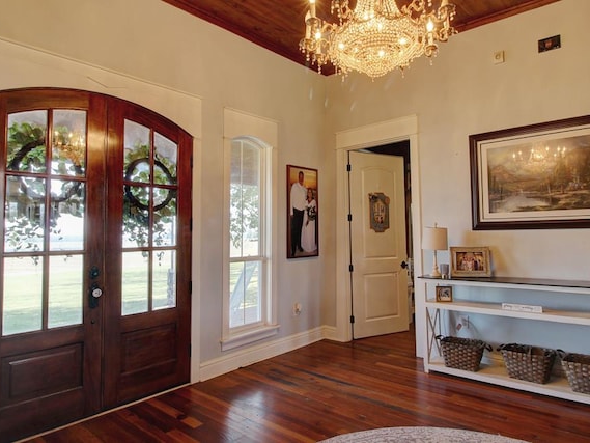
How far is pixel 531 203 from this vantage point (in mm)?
3618

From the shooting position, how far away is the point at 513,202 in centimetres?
371

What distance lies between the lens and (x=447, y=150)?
4129 mm

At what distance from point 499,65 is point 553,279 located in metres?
2.09

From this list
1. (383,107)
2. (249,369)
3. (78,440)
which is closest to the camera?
(78,440)

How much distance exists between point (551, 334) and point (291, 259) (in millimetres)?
2655

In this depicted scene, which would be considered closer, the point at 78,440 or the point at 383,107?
the point at 78,440

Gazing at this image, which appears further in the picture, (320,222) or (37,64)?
(320,222)

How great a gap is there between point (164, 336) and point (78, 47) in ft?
7.92

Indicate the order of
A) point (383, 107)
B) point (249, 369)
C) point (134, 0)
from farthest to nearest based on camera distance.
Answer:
point (383, 107)
point (249, 369)
point (134, 0)

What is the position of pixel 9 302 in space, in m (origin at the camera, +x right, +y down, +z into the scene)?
(-1.89, 0.54, 2.56)

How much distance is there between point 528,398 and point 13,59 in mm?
4596

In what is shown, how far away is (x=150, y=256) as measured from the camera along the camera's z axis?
10.8ft

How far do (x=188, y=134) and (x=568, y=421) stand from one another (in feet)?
12.4

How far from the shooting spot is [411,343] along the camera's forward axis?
15.7 feet

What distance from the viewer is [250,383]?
3.56 metres

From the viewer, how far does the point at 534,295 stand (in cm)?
357

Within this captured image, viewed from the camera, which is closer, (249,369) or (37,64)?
(37,64)

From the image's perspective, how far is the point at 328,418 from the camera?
287 centimetres

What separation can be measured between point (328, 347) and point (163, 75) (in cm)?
346

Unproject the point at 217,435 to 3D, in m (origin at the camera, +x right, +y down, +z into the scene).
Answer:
(-0.53, 1.46, 2.65)

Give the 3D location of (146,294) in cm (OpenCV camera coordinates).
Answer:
(-125, 61, 326)

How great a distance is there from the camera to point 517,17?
3.72 m
